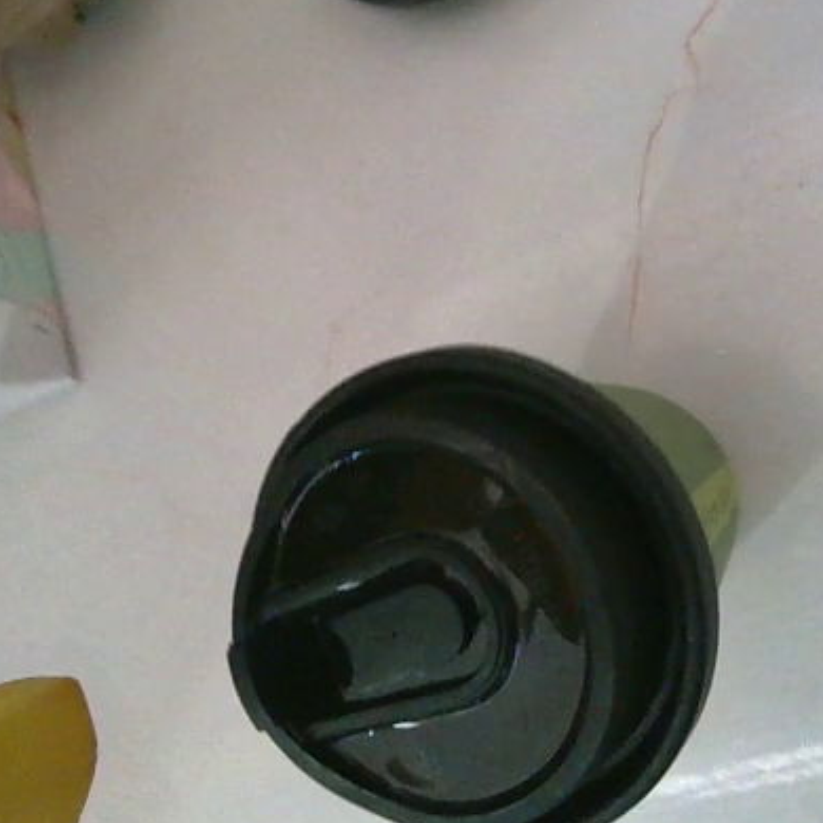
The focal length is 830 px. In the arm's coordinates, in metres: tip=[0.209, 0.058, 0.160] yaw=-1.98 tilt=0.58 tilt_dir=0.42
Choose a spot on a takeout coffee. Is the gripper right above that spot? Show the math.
Takeout coffee: pixel (475, 596)
Where the gripper would land: (591, 641)
Gap right in the picture ≈ -0.017 m
Gap up in the picture ≈ 0.005 m
Picture right, in the arm's axes = (cos(yaw), sin(yaw)) = (cos(-1.98), sin(-1.98)) = (-0.398, -0.917)
Picture up, in the arm's axes = (-sin(yaw), cos(yaw)) = (0.917, -0.398)
Move = gap right × picture right + gap up × picture up = -0.017 × (-0.398, -0.917) + 0.005 × (0.917, -0.398) = (0.011, 0.014) m
New position = tip + move = (0.209, 0.058) + (0.011, 0.014) = (0.220, 0.072) m
Distance to move = √(0.011² + 0.014²) = 0.018 m
Lined up (within 0.02 m)? 0.018 < 0.02, so yes
